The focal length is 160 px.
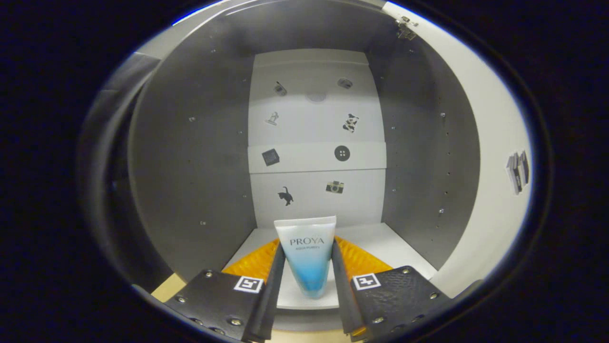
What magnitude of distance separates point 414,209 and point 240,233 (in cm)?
34.8

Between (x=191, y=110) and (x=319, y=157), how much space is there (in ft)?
0.969

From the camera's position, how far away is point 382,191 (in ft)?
1.226

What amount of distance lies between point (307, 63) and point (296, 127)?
25.3 centimetres

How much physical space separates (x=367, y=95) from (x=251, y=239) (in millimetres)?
504

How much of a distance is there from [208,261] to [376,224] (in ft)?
1.196

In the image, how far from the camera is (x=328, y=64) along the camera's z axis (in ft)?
1.118

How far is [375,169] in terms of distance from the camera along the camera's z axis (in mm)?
369

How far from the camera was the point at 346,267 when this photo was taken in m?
0.086

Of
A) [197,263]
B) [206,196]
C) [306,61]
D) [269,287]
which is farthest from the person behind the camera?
[306,61]

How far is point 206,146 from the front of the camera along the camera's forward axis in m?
0.198

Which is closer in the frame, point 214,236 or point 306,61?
point 214,236

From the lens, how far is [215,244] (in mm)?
193

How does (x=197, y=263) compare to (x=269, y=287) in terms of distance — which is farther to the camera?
(x=197, y=263)

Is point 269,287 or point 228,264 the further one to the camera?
point 228,264

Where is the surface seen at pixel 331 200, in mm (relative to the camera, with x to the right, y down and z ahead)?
(59, 64, 381)

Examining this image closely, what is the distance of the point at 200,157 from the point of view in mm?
183

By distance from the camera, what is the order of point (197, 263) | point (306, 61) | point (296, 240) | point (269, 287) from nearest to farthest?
point (269, 287) < point (296, 240) < point (197, 263) < point (306, 61)

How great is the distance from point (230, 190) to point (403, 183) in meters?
0.343

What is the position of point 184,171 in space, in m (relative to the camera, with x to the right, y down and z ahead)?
(-0.154, -0.009, 0.150)

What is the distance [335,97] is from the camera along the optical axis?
355 mm

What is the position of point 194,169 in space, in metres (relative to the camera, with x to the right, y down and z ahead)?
(-0.154, -0.012, 0.170)

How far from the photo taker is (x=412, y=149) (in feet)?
0.769
